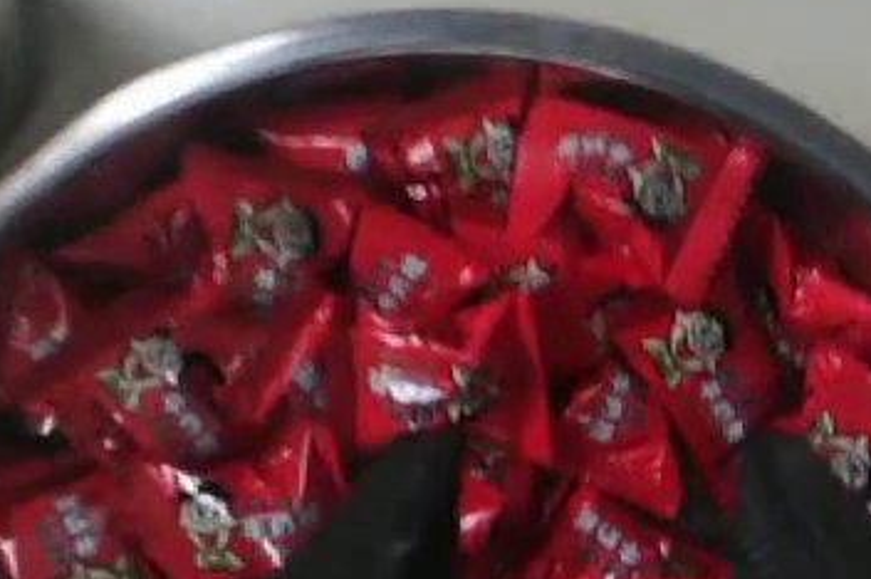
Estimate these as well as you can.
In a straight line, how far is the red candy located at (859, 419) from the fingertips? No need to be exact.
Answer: 11 centimetres away.
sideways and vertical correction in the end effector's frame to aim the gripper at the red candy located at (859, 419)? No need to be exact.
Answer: Move the gripper 5 centimetres to the right and 4 centimetres down.
